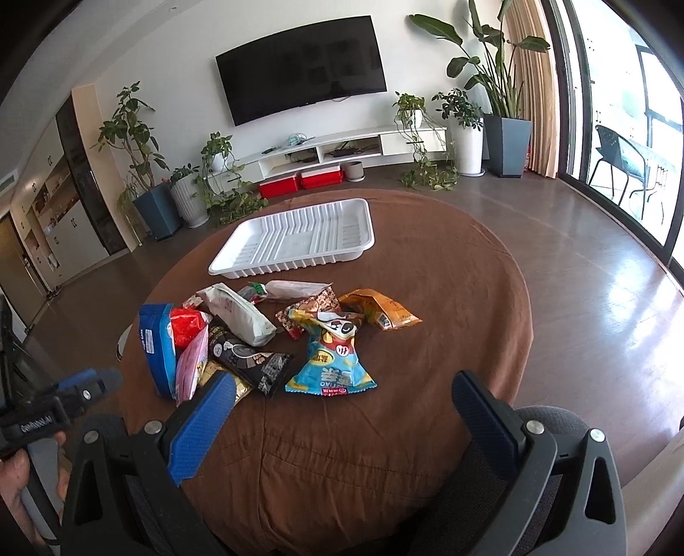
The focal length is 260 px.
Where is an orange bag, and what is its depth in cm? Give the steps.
Location: (381, 314)
Edges: (371, 324), (387, 296)
Size in pixels = sqrt((387 - 371)^2 + (324 - 296)^2) = 32 px
Real size ≈ 3.1 cm
Depth = focal length * real size / size in pixels = 260 * 3.1 / 32 = 25.2 cm
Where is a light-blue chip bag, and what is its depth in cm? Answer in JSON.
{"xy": [331, 364], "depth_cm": 20.5}
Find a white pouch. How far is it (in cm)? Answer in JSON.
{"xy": [242, 314], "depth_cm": 26.4}
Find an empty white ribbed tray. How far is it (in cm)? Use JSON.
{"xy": [299, 238], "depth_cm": 45.2}
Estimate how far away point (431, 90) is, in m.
1.692
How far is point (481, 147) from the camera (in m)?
1.771
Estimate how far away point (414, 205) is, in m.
0.469
